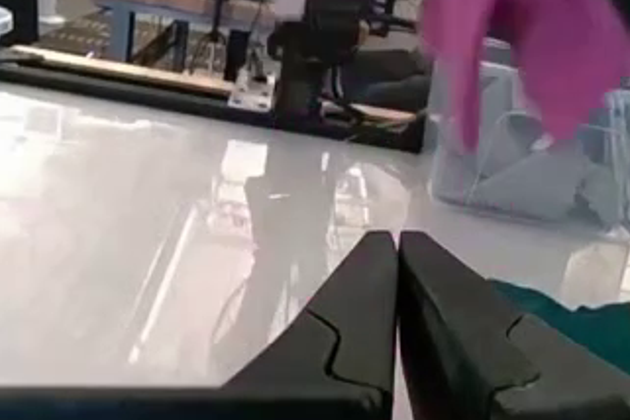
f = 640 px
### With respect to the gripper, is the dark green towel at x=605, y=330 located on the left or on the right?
right

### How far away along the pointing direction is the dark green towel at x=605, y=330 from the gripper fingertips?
~9.5 in

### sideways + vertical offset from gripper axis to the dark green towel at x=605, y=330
right by 6.1 in; down by 7.3 in

